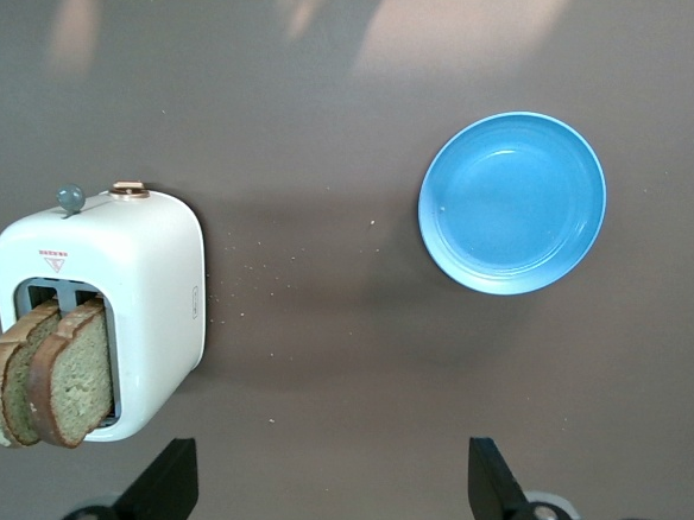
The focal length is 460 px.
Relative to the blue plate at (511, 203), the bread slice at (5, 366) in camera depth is closer.
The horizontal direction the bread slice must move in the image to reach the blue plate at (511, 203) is right.
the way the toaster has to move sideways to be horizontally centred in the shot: right.
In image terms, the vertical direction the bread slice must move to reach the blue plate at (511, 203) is up.
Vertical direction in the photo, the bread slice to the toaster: up.
